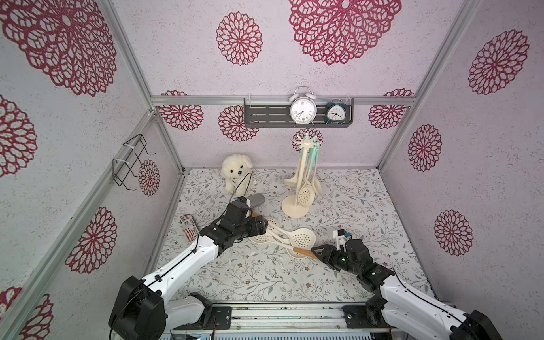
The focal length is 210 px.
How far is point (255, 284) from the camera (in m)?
0.836
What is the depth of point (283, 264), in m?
0.885
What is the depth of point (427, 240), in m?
0.919
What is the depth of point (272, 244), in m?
0.936
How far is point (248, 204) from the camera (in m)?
0.786
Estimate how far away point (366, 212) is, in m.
1.048
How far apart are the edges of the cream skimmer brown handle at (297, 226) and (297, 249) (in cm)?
9.6
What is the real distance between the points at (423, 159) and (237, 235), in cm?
88.0
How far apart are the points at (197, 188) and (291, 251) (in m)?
0.613
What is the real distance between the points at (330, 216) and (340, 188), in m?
0.204
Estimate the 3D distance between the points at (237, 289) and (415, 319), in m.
0.579
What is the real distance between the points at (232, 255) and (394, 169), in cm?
98.0
